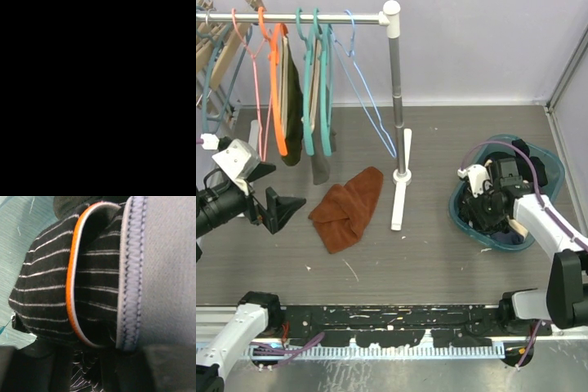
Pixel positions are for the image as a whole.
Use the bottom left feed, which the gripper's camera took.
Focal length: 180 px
does the grey waistband @ (x=179, y=265) fall within 60 millimetres of gripper tips
Answer: No.
